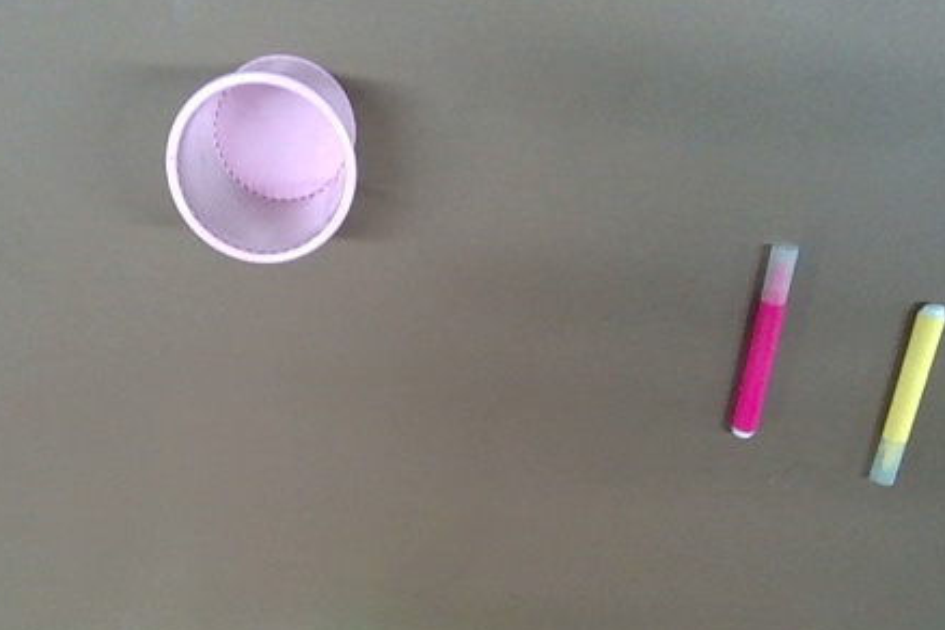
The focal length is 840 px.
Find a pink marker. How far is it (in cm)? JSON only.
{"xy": [762, 348], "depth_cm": 53.0}
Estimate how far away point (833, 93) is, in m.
0.465
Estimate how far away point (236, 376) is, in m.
0.553
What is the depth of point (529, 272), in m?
0.517
